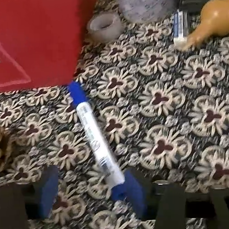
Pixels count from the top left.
<question>How wide should I open the fingers to get around the small tape roll at column 105, row 27?</question>
<answer>About 4.6 cm.</answer>
<question>In this picture, how far from the camera is the small tape roll at column 105, row 27?</question>
<answer>Close to 32.1 cm.</answer>
